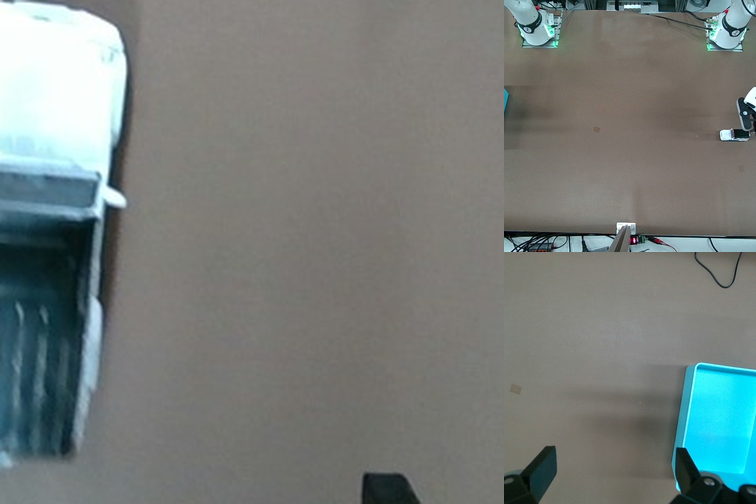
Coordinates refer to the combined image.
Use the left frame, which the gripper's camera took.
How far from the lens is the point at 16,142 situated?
0.742ft

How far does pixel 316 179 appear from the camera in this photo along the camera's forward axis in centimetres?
27.9

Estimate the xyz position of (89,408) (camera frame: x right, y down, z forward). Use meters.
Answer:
(-0.055, 0.052, 0.287)

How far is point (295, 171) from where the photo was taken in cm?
27.7

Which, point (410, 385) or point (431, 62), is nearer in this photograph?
point (431, 62)

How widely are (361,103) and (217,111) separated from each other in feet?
0.152

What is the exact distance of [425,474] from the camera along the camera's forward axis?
320 millimetres

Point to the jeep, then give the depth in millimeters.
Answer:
(21, 261), 222 millimeters

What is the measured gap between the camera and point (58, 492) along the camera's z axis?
294 millimetres

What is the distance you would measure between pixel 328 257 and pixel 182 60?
0.266 feet

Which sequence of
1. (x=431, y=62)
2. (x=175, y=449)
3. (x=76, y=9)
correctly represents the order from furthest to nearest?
(x=175, y=449) → (x=431, y=62) → (x=76, y=9)

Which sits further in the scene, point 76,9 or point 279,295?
point 279,295

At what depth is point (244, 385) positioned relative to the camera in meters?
0.296

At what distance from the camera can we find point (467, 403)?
0.315 m

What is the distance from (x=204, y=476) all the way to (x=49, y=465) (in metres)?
0.053

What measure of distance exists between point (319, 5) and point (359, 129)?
0.136 feet

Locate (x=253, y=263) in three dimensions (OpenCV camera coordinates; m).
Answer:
(0.000, 0.004, 0.283)

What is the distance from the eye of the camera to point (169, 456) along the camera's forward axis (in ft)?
0.979
